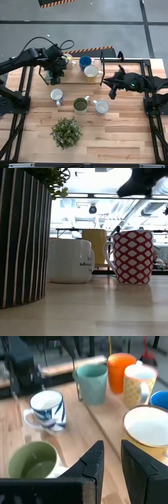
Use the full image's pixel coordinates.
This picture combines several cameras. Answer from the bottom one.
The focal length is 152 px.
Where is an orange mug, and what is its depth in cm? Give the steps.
Position in the image: (121, 365)
Edge pixels: (110, 387), (125, 353)
Apparent span = √((125 − 110)² + (387 − 353)²) = 37 px
True span ≈ 11.2 cm
Distance = focal length × true span ÷ apparent span = 152 × 11.2 ÷ 37 = 46.0 cm
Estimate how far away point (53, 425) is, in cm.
40.9
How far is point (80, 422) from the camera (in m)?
0.48
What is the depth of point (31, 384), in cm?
58.5
